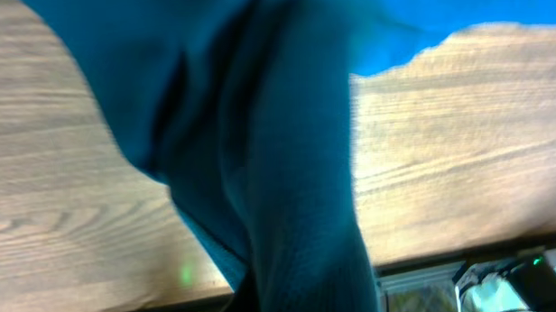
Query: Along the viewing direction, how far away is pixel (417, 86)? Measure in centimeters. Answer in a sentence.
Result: The range from the camera to pixel (417, 86) is 23 cm.
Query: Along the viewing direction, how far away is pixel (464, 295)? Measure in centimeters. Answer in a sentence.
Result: The range from the camera to pixel (464, 295) is 46 cm.
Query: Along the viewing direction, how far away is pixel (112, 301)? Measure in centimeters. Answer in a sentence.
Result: The range from the camera to pixel (112, 301) is 36 cm.
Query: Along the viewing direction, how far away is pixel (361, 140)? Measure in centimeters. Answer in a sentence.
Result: The range from the camera to pixel (361, 140) is 25 cm.
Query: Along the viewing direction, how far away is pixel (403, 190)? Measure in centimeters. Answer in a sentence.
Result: The range from the camera to pixel (403, 190) is 31 cm.
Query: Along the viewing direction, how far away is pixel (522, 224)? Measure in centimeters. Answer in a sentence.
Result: The range from the camera to pixel (522, 224) is 42 cm.
